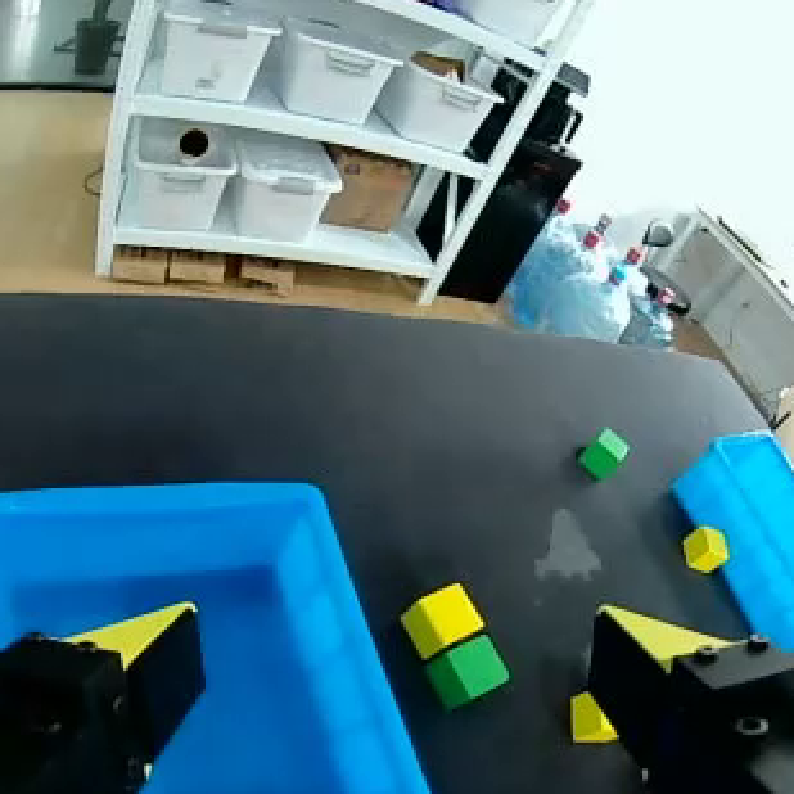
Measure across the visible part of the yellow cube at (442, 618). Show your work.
Real span ≈ 3.9 cm
Edge pixels: (411, 636), (472, 602)
Span in pixels = √((472 − 411)² + (636 − 602)²) = 70 px
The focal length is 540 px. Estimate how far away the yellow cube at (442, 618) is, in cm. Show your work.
Distance = focal length × real span / span in pixels = 540 × 3.9 / 70 = 30.1 cm
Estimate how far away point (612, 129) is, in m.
2.098
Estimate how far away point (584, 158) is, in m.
2.188
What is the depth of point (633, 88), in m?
1.951
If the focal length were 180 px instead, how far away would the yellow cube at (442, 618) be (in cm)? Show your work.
Distance = focal length × real span / span in pixels = 180 × 3.9 / 70 = 10.0 cm
